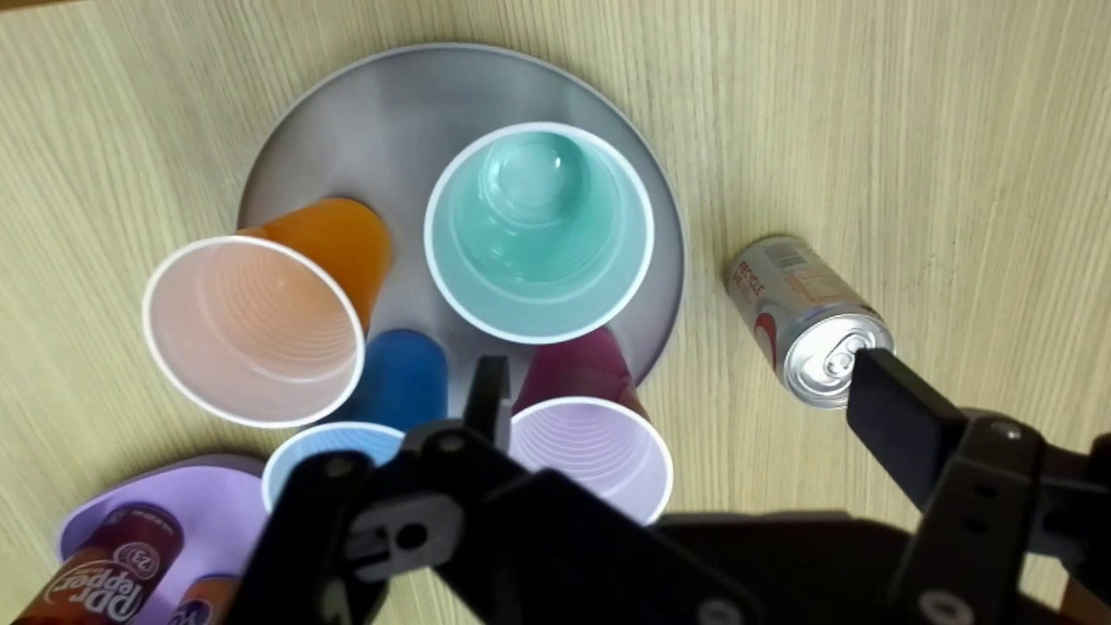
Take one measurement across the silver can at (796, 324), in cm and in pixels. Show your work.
Actual size ≈ 5.5 cm
Opposite edges: (766, 356), (841, 279)
Size in the image = sqrt((841 - 766)^2 + (356 - 279)^2) = 107 px
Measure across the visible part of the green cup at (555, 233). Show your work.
Actual size ≈ 9.3 cm
Opposite edges: (424, 233), (654, 233)
Size in the image = 654 - 424 = 230 px
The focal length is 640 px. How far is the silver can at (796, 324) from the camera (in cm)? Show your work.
Distance from the camera = focal length * actual size / size in the image = 640 * 5.5 / 107 = 32.9 cm
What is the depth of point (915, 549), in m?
0.080
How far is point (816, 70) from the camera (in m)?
0.344
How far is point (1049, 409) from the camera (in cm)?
44.6
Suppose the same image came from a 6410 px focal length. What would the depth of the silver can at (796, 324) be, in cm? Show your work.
Distance from the camera = focal length * actual size / size in the image = 6410 * 5.5 / 107 = 329.5 cm
